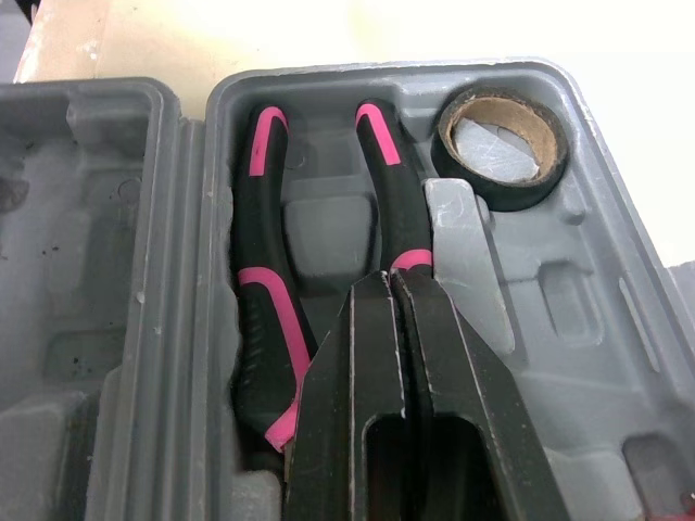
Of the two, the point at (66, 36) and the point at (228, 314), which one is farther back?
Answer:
The point at (66, 36) is further.
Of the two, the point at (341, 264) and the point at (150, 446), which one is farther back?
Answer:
The point at (341, 264) is further.
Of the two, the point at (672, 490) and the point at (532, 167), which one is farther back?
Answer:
The point at (532, 167) is further.
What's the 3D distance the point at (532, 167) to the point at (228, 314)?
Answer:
About 10.1 cm.
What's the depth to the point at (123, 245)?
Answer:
The camera is 12.8 cm from the point at (123, 245).
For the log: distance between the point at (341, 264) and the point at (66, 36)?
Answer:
Close to 16.8 cm.
